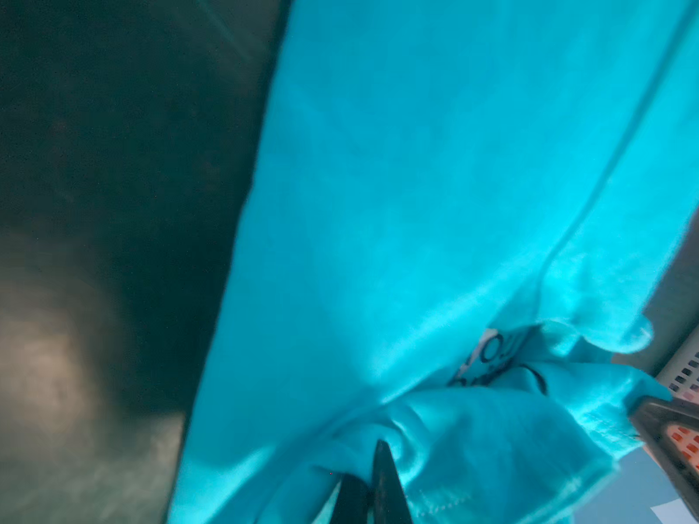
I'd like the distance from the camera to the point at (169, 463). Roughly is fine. 8 centimeters, roughly.
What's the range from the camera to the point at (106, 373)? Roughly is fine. Estimated at 6 centimeters.
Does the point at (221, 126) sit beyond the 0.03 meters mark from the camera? Yep
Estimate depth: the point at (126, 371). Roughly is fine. Somewhere near 7 centimeters.
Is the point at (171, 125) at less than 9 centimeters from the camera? Yep
